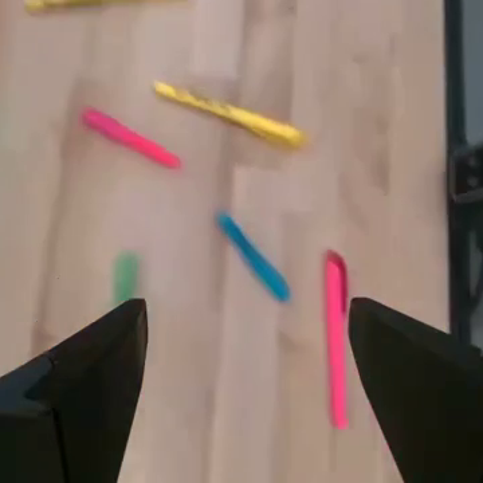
Q: Tell me the sideways distance I'd have to cover to line up with the pink marker at (99,121).
1) right: 10.2 centimetres 2) left: 10.2 centimetres
A: 2
Q: Tell me the sideways distance I'd have to cover to line up with the yellow marker at (267,128).
1) left: 3.5 centimetres 2) right: 3.5 centimetres
A: 2
Q: Looking down the gripper's axis, how far ahead of the tips is the yellow marker at (267,128)?
1) 28.1 centimetres 2) 48.2 centimetres
A: 1
Q: Going 20 centimetres along the direction the fingers point: short of the pink marker at (99,121) still?
1) Yes 2) No
A: 1
